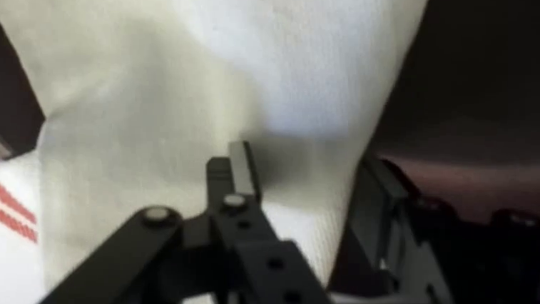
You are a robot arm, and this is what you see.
<question>The point at (190, 75) to the point at (223, 142), how far? (in m)</question>
<answer>They're about 0.023 meters apart.</answer>
<question>depth from camera for the point at (8, 16)
(in m)</question>
<answer>I'd estimate 0.162 meters.</answer>
<question>Which is the more faraway one, the point at (257, 90) or the point at (481, 154)?</question>
<answer>The point at (481, 154) is more distant.</answer>
<question>the depth at the point at (531, 56)? (in m)</question>
<answer>0.160 meters, roughly.</answer>
<question>Estimate depth: the point at (190, 75). (in m)</question>
<answer>Roughly 0.157 meters.</answer>
<question>Need depth of the point at (201, 152) from the camera. (in m)</question>
<answer>Roughly 0.162 meters from the viewpoint.</answer>
<question>How far from the camera would you say the point at (223, 142) is? (in m)</question>
<answer>0.161 meters.</answer>
<question>how far apart the point at (481, 154) and the point at (531, 56)
(in m)</question>
<answer>Around 0.033 meters, point to point.</answer>
